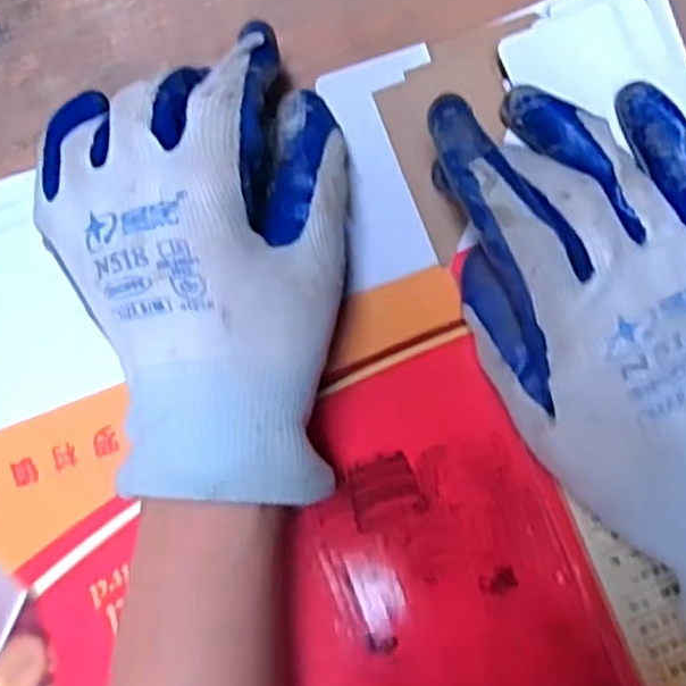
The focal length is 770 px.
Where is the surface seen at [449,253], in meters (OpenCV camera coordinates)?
(0.040, -0.035, 0.300)

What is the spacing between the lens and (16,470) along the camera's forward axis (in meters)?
0.300

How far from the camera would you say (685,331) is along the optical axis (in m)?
0.262

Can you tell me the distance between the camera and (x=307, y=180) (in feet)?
0.851

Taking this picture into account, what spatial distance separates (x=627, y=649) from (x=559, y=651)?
2.3cm

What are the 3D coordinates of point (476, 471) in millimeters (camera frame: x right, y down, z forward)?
(48, 46, 305)

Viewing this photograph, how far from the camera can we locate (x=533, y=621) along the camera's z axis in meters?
0.311

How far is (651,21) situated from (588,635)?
0.233 m

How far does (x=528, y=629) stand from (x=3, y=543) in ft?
0.654

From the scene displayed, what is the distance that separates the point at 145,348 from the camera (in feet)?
0.816

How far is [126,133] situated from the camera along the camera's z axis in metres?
0.242

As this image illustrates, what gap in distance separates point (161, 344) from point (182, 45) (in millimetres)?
144

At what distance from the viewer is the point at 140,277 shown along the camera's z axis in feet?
0.788

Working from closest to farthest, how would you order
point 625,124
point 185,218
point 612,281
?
point 185,218, point 612,281, point 625,124

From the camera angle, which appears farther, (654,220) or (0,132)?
(0,132)

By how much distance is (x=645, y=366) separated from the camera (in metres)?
0.259

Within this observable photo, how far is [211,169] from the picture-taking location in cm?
23.6

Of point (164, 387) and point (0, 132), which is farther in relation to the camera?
point (0, 132)

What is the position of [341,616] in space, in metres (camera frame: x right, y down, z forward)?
(-0.003, 0.099, 0.309)

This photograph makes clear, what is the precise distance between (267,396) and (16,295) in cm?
14.4

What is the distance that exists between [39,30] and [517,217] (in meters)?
0.217

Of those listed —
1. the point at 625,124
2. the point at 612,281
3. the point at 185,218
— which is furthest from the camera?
the point at 625,124

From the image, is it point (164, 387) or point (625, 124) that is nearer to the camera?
point (164, 387)
